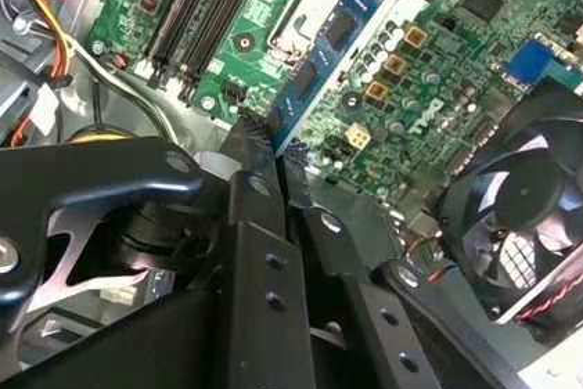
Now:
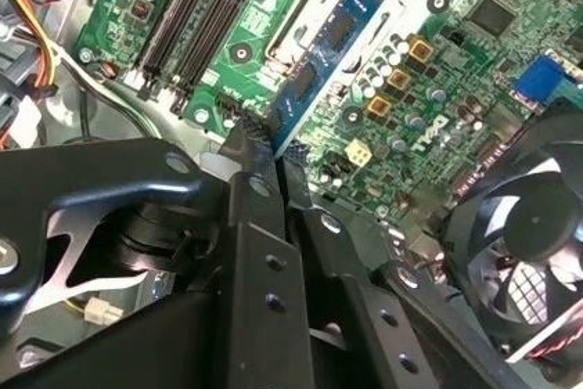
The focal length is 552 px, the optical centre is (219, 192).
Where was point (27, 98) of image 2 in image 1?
[45, 86]
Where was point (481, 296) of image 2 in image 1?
[475, 268]
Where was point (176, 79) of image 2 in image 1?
[183, 68]
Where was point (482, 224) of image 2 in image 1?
[475, 200]
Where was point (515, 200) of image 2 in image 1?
[505, 175]
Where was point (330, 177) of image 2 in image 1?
[331, 160]
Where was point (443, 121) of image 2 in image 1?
[439, 104]
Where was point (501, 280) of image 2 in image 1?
[494, 251]
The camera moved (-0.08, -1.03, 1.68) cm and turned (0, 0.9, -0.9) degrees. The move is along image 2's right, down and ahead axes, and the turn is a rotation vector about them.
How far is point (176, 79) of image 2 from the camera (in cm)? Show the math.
In image 1: (183, 68)
Lens distortion: small
With the camera's turn undone = (183, 68) rotated by (0, -0.9, 0.9) degrees = (176, 67)
Shift in y = 67 - 79 = -12 px
Pixels from centre = 67 - 192 = -125 px
Depth = (focal length * move down - pixels from centre * move ahead) / shift = (552 * (-1.03) - (-125) * 1.68) / (-12) = (-568.56 - (-210)) / (-12) = -358.56 / (-12) = 29.9 cm
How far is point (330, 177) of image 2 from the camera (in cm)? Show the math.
In image 1: (331, 160)
Lens distortion: small
With the camera's turn undone = (331, 160) rotated by (0, -0.9, 0.9) degrees = (322, 162)
Shift in y = 162 - 177 = -15 px
Pixels from centre = 162 - 192 = -30 px
Depth = (focal length * move down - pixels from centre * move ahead) / shift = (552 * (-1.03) - (-30) * 1.68) / (-15) = (-568.56 - (-50.4)) / (-15) = -518.16 / (-15) = 34.5 cm
